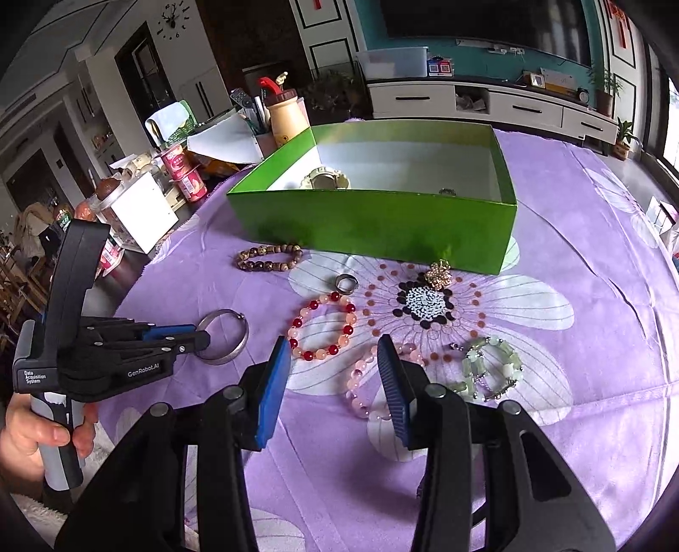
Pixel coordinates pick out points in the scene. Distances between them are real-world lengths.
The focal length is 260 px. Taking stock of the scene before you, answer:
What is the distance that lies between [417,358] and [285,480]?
123 millimetres

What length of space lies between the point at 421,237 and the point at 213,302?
21.2 cm

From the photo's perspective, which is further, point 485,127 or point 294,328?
point 485,127

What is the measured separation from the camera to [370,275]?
231 millimetres

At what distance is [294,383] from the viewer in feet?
0.585

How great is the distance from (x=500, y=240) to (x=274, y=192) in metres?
0.195

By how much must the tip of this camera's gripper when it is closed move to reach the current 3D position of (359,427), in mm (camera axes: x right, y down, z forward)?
(14, 61, 18)

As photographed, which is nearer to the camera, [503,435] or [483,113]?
[503,435]

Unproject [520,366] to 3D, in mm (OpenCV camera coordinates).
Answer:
(128, 62, 140)

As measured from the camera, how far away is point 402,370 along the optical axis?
0.297ft

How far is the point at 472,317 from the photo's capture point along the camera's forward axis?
0.587 ft

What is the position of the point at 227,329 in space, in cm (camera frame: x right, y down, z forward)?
(-10.1, 5.0, 22.6)

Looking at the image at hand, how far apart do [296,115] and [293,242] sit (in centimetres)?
28.4

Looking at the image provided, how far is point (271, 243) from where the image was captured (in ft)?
0.962

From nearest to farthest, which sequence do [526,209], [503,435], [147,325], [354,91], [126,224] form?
[503,435] → [147,325] → [526,209] → [126,224] → [354,91]

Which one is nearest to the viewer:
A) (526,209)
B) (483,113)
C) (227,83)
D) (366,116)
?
(526,209)

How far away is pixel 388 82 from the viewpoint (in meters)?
1.374

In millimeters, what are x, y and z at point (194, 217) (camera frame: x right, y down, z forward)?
(-252, -105, 409)

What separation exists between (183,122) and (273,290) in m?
0.610

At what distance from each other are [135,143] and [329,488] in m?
4.054

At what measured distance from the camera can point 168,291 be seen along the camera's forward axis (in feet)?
0.937

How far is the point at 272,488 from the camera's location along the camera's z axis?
12.6cm

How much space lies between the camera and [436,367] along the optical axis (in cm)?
16.2

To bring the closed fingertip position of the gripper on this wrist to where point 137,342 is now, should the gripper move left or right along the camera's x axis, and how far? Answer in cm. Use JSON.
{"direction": "left", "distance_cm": 13.5}

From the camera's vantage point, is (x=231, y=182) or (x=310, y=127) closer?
(x=310, y=127)

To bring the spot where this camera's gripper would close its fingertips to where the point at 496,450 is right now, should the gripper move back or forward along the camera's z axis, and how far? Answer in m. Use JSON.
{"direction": "back", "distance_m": 0.075}

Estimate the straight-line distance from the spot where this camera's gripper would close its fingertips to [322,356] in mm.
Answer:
61
